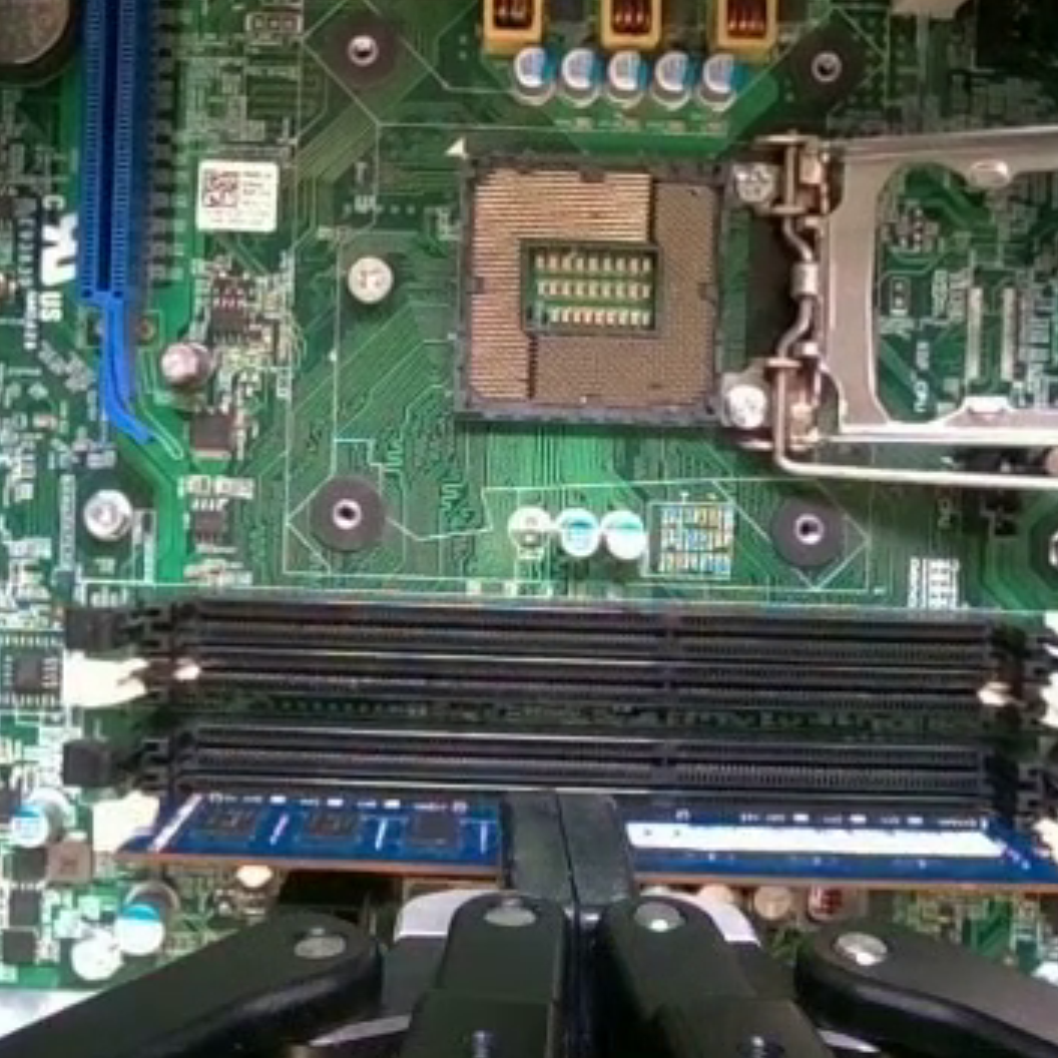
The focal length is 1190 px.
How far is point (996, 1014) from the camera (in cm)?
9.7
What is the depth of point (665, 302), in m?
0.19
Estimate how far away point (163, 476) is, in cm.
19.5
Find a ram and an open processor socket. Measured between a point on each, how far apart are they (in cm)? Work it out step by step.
Ram: at (323, 831), depth ≈ 17.7 cm
Open processor socket: at (596, 299), depth ≈ 19.2 cm
Difference in the image plane ≈ 9.2 cm
Depth difference = 19.2 − 17.7 = 1.5 cm
Distance = √(difference in the image plane² + depth difference²) = √(9.2² + 1.5²) = 9.3 cm
